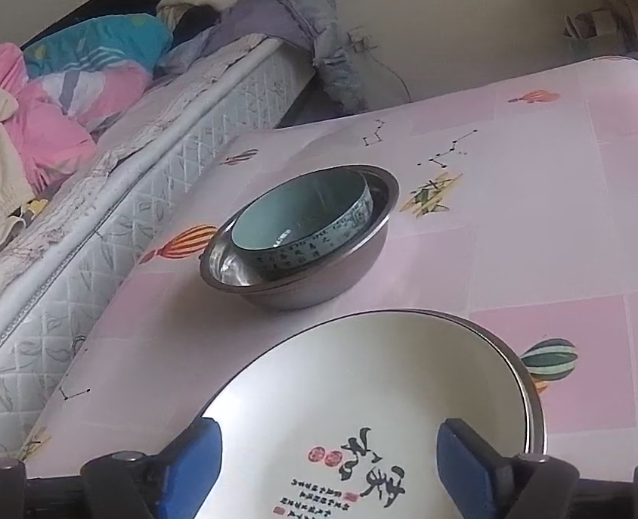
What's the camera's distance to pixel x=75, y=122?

121.3 centimeters

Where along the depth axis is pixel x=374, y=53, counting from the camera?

196.3 centimeters

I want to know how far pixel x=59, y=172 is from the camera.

108.9 centimeters

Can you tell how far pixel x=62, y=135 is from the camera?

115.1 centimeters

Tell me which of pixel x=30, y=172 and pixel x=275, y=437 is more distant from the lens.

pixel x=30, y=172

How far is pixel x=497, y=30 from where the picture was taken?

178.7 centimeters

